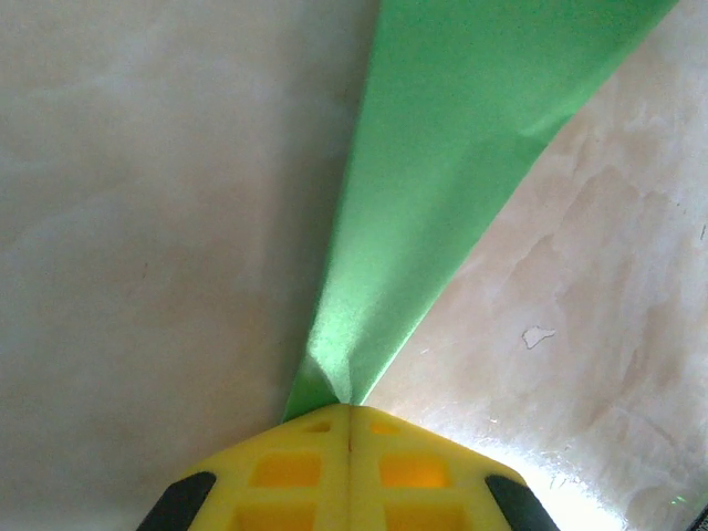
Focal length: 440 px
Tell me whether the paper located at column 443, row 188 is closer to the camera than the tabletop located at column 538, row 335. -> yes
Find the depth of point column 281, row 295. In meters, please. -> 0.080
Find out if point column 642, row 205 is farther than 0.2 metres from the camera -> no
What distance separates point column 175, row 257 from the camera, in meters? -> 0.068
